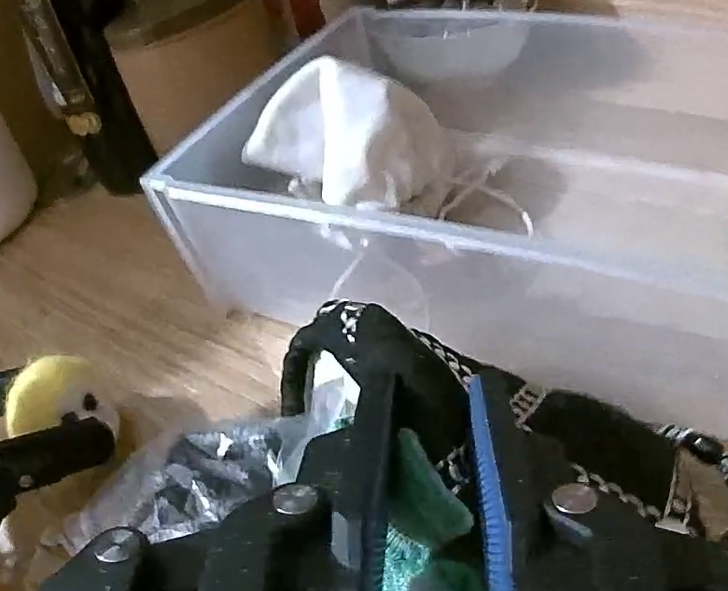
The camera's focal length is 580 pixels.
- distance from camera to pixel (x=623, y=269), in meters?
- 0.124 meters
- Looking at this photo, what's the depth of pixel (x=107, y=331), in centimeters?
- 26.9 centimeters
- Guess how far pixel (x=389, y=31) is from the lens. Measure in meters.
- 0.278 meters
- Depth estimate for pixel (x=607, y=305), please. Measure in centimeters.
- 13.5 centimeters
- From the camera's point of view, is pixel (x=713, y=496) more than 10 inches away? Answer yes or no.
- No
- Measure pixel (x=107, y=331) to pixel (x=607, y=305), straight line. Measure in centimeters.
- 23.2 centimeters
